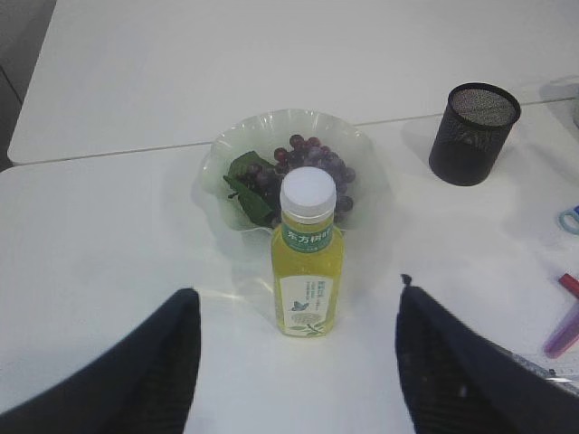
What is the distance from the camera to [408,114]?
2.209ft

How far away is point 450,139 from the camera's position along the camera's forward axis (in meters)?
0.545

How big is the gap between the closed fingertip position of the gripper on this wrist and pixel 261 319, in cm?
36.1

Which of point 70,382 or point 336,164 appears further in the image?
point 336,164

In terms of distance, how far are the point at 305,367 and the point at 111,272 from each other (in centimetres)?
24.2

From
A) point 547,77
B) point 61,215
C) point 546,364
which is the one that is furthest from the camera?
point 547,77

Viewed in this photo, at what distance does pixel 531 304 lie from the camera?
1.561 feet

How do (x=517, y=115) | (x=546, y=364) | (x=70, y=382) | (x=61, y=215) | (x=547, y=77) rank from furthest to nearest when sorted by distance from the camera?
1. (x=547, y=77)
2. (x=61, y=215)
3. (x=517, y=115)
4. (x=546, y=364)
5. (x=70, y=382)

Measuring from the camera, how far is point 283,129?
1.965 feet

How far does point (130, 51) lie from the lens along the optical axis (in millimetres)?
785

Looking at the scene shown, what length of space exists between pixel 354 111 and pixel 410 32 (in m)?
0.252

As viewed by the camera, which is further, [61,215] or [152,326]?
[61,215]

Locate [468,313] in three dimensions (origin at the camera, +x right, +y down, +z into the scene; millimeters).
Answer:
(187, 117, 470)

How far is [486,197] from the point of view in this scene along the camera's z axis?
0.569m

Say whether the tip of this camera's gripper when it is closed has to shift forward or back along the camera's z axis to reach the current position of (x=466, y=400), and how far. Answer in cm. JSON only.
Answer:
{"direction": "back", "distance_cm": 4.2}

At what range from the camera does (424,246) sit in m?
0.523

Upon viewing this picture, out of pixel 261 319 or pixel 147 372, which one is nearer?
pixel 147 372

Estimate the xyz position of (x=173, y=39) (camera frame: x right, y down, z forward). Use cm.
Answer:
(-21.1, -29.5, 81.1)

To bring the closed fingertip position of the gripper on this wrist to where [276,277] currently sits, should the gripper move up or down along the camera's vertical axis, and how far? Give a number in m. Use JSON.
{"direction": "down", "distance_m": 0.031}

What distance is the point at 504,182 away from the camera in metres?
0.585

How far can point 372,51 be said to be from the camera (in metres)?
0.780

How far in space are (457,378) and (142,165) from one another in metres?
0.584

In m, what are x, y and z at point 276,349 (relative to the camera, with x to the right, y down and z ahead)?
(-0.014, 0.148, 0.448)

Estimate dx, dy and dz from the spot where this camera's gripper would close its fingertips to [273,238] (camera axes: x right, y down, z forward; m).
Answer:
(-0.016, -0.002, 0.247)

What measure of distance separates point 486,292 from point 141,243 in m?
0.394

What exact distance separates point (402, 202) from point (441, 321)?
18.95 inches

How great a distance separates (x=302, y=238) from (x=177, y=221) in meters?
0.265
